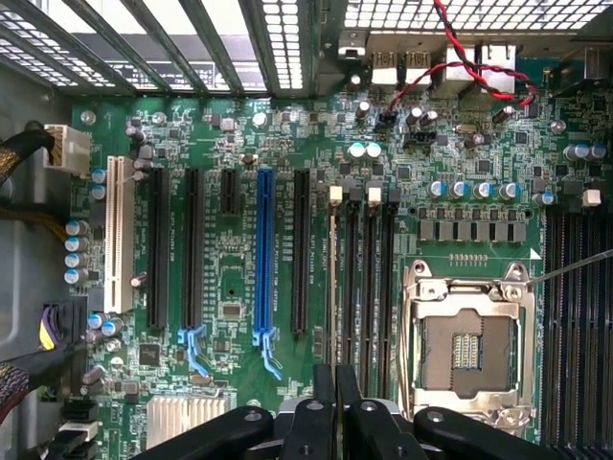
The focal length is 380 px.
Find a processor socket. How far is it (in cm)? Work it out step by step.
Pixel: (466, 334)
Opposite edges: (399, 346), (533, 349)
Apparent size = sqrt((533 - 399)^2 + (349 - 346)^2) = 134 px
True size: about 7.9 cm
Distance = focal length * true size / apparent size = 380 * 7.9 / 134 = 22.4 cm
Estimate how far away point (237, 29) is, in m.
0.22
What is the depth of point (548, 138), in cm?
21.6
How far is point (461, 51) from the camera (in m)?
0.11
